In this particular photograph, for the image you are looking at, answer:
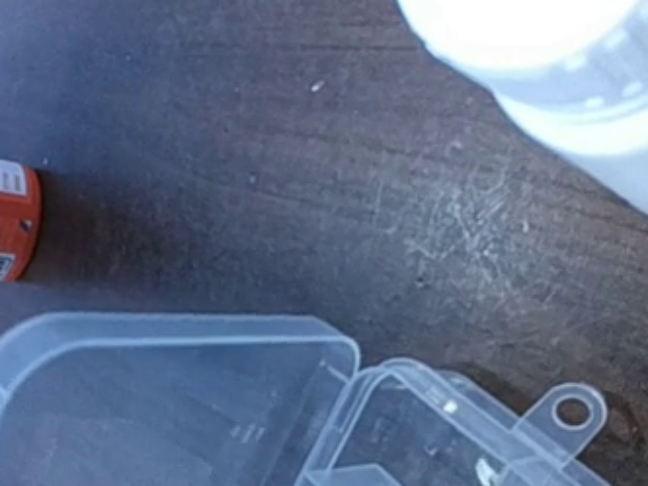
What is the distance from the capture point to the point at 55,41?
0.921 feet

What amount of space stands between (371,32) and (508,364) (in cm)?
7.7

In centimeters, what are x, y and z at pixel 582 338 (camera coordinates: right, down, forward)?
(4.2, 1.4, 10.0)

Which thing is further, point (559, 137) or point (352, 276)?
point (352, 276)

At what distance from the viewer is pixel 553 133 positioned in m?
0.066

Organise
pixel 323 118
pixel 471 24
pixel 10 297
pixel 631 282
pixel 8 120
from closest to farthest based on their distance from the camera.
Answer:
pixel 471 24
pixel 631 282
pixel 323 118
pixel 10 297
pixel 8 120

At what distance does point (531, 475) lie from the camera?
3.90 inches

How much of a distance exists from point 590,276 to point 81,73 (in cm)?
21.9

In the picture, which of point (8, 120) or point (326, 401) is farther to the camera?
point (8, 120)

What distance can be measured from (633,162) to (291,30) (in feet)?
0.371

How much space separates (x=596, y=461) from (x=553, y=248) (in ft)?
0.115

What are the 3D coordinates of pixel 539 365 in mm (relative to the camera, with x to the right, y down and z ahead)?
(36, 20, 104)

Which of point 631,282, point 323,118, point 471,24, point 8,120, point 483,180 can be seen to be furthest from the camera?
point 8,120

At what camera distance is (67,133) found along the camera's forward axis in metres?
0.251

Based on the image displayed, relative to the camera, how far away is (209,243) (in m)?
0.172

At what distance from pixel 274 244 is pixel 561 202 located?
70 mm

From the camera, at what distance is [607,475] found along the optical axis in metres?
0.092

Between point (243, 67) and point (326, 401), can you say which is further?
point (243, 67)

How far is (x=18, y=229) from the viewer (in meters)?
0.248

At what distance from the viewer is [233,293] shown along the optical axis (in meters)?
0.162

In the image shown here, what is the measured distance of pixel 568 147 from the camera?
0.219ft

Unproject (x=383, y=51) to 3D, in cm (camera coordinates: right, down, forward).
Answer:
(1.3, -4.1, 13.9)
